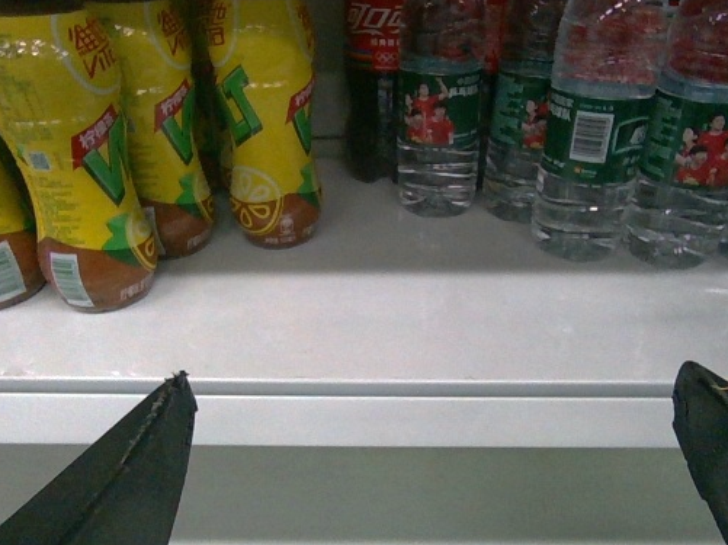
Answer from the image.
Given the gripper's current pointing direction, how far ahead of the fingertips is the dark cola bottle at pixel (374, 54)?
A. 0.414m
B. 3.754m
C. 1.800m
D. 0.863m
A. 0.414m

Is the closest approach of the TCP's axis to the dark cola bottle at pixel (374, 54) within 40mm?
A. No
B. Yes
B. Yes

